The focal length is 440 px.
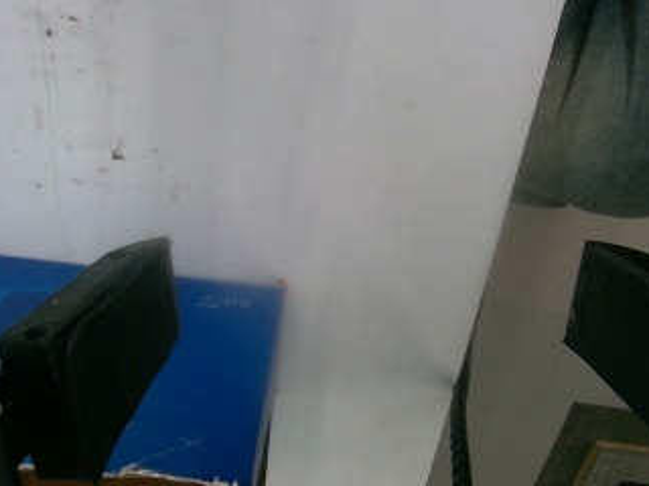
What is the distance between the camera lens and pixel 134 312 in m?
0.080

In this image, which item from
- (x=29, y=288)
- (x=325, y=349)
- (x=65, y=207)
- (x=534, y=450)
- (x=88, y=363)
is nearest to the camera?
(x=88, y=363)

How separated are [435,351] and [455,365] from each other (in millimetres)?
22

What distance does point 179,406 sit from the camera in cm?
20.6

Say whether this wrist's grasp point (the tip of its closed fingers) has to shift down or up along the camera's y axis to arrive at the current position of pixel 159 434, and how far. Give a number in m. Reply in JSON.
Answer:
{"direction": "down", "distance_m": 0.076}

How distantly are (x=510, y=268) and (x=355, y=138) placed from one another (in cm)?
85.7

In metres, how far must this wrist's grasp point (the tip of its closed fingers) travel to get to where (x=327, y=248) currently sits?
0.191

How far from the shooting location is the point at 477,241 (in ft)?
0.994

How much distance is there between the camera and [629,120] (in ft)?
1.208

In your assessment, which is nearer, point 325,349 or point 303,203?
point 303,203

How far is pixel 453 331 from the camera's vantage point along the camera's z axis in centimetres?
32.8

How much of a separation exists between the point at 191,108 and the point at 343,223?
121mm

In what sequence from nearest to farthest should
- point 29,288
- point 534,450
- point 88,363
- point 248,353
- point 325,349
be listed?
1. point 88,363
2. point 248,353
3. point 29,288
4. point 325,349
5. point 534,450

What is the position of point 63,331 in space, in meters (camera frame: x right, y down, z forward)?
(-0.037, 0.013, 0.063)

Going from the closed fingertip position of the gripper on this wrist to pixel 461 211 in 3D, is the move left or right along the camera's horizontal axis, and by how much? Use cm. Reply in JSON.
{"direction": "right", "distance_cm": 8.1}

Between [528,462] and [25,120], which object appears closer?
[25,120]

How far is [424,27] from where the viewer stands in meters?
0.255

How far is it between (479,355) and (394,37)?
3.294 feet

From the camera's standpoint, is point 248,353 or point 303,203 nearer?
point 248,353

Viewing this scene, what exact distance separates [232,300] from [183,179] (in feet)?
0.279

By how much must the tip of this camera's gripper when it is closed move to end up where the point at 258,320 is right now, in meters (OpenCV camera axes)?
(-0.051, 0.041, 0.159)

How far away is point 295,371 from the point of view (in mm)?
342

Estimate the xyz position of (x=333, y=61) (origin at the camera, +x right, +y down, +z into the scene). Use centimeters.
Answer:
(0.5, -10.8, 26.1)

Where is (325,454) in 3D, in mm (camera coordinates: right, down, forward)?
(1, 180, 373)

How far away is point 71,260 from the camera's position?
306 mm

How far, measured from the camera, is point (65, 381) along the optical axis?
6.3cm

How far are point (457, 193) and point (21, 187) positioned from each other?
0.286 meters
